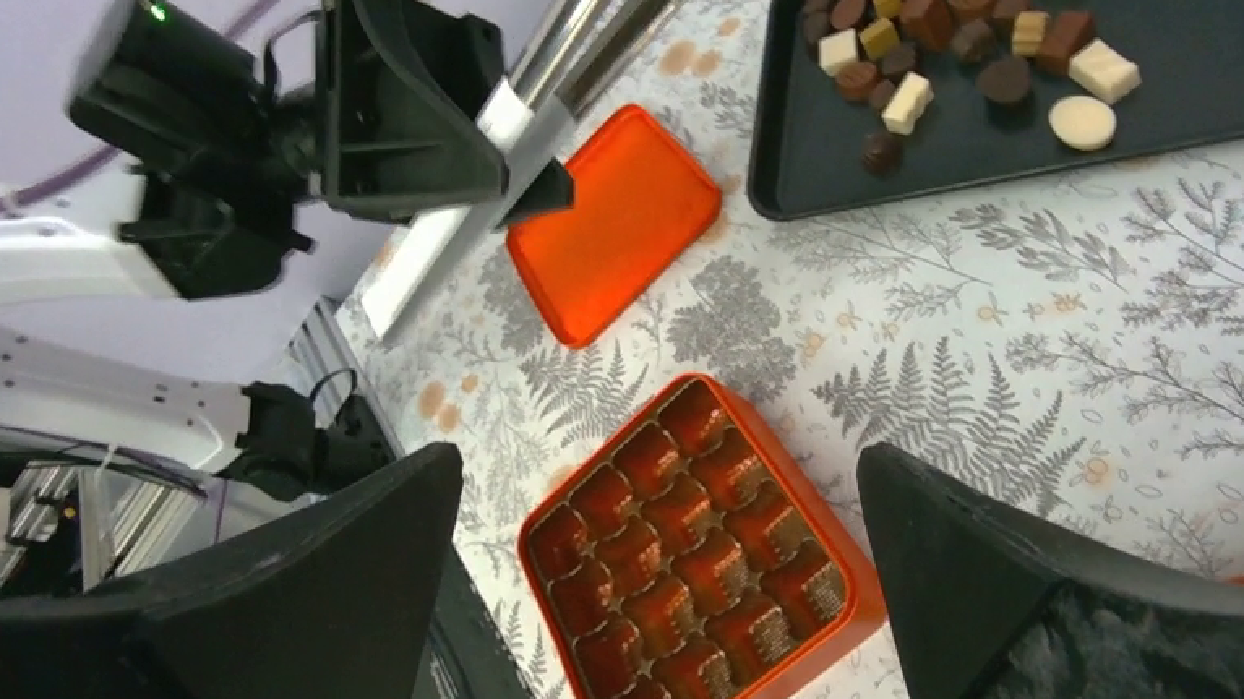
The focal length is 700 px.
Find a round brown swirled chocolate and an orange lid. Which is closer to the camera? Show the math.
Round brown swirled chocolate: at (855, 80), depth ≈ 51.4 cm
Orange lid: at (592, 250), depth ≈ 63.2 cm
Comparison: 51.4 < 63.2
Closer to the camera: round brown swirled chocolate
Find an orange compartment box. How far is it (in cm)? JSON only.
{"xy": [701, 574], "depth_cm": 42.2}
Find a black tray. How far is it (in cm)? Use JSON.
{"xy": [1231, 39], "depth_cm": 39.0}
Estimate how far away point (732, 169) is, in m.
0.573
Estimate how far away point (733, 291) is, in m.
0.532
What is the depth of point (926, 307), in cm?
44.1
